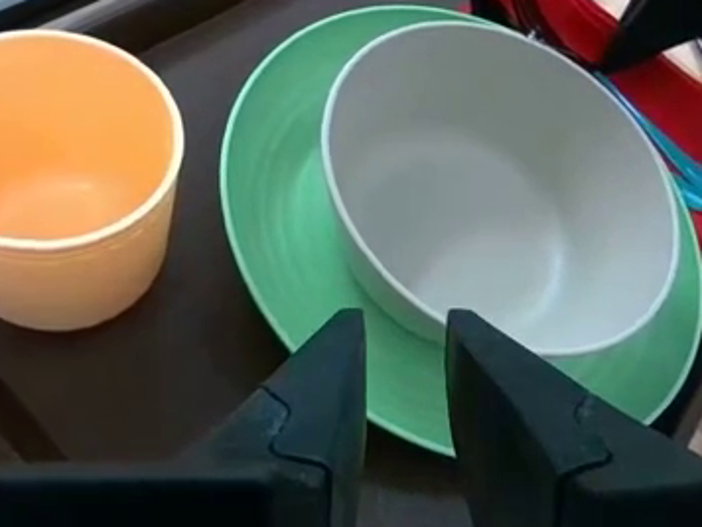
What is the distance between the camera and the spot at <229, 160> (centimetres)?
approximately 28.4 cm
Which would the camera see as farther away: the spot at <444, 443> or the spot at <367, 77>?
the spot at <367, 77>
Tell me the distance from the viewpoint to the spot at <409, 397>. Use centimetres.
approximately 28.5 cm
